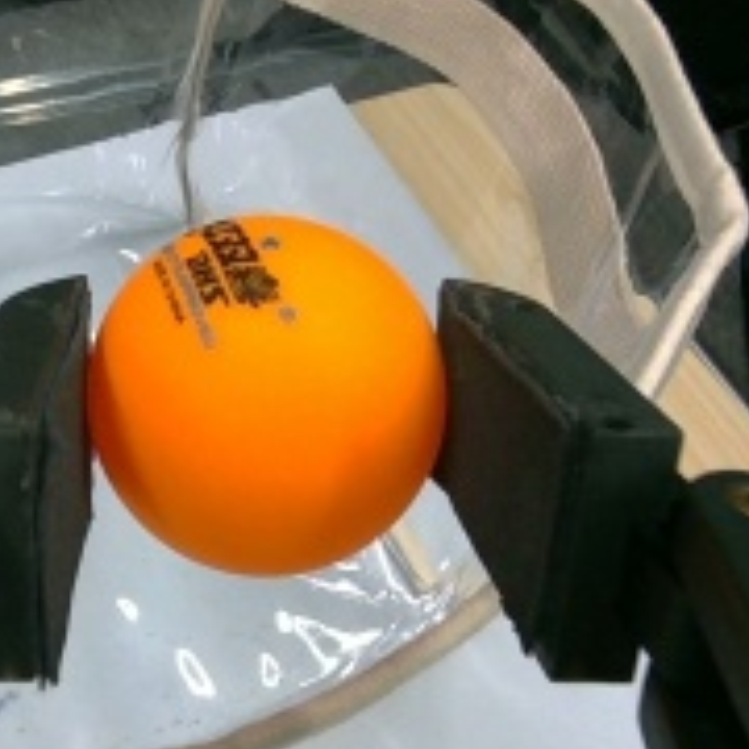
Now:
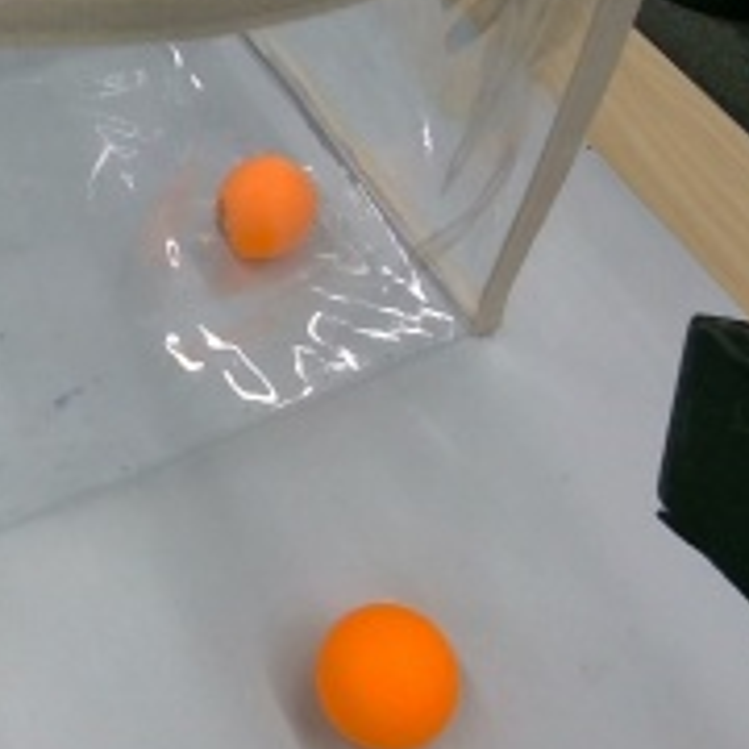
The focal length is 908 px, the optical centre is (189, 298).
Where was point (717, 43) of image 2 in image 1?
hidden
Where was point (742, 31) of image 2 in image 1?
hidden
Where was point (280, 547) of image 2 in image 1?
out of view
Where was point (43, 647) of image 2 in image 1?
out of view
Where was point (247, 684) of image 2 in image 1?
out of view
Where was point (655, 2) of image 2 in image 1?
hidden
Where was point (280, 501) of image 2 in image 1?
out of view
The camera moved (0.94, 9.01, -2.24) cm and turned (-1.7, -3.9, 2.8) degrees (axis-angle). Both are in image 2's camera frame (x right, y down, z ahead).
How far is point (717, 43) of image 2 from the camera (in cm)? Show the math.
In image 1: hidden, so can't triangulate
Depth by eye ≈ 139.4 cm
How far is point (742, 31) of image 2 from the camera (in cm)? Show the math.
In image 1: hidden, so can't triangulate
Depth by eye ≈ 141.0 cm
